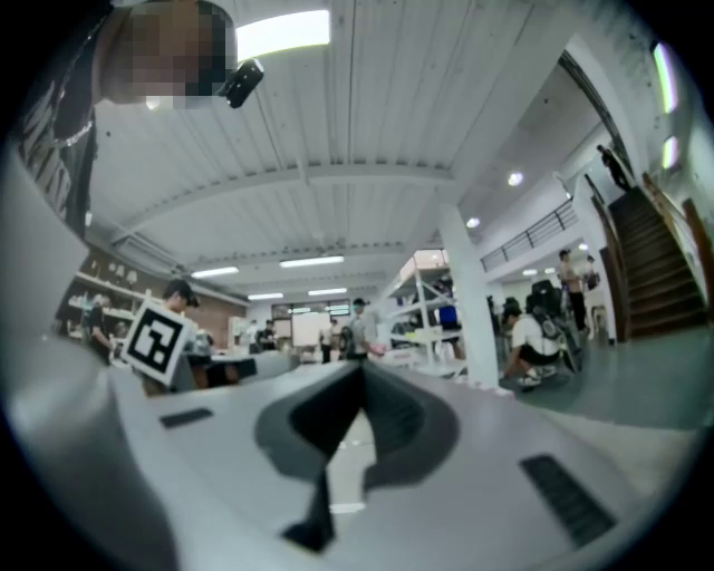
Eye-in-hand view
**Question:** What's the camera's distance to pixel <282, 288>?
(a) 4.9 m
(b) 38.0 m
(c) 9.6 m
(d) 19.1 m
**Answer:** a

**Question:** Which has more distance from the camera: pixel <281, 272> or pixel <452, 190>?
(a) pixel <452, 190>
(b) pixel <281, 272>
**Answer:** b

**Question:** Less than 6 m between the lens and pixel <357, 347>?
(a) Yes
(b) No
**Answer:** a

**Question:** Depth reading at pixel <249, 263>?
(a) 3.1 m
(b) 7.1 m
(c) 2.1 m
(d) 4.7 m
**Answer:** a

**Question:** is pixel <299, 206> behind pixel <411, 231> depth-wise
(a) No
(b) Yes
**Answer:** a

